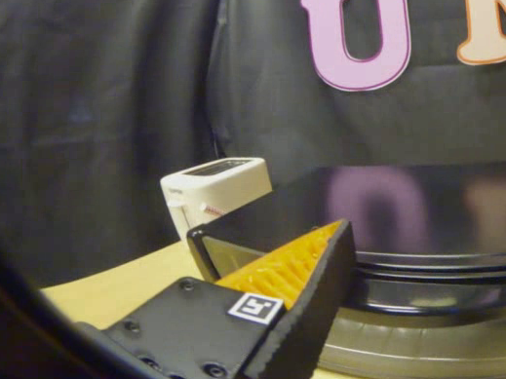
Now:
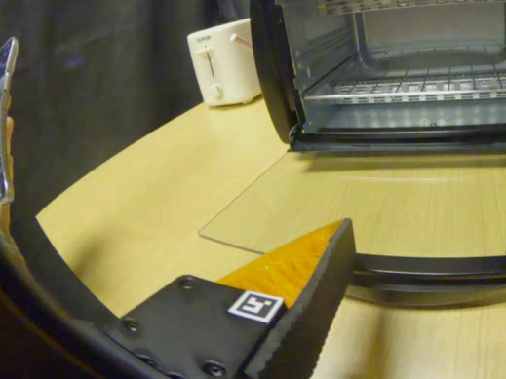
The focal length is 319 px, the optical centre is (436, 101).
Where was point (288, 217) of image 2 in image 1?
out of view
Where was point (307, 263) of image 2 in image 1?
on the gripper
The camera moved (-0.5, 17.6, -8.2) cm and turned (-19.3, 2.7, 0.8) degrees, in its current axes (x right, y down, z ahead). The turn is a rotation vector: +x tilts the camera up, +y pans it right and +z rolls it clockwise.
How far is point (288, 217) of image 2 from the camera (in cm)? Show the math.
In image 1: out of view, so can't triangulate
Depth ≈ 23.3 cm
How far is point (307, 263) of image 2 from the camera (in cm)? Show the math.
In image 1: it moves with the camera, so can't triangulate
Depth ≈ 9.8 cm
